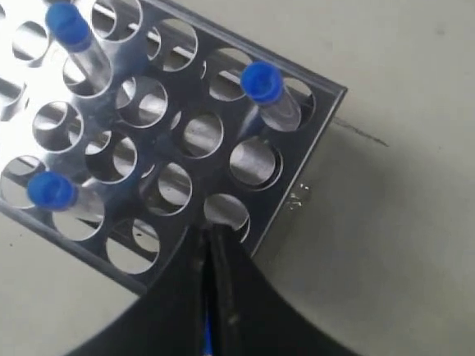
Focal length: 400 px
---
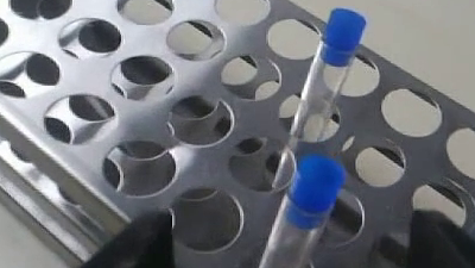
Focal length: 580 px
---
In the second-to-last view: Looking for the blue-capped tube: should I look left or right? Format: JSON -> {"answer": "left"}
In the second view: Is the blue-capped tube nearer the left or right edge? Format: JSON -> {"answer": "right"}
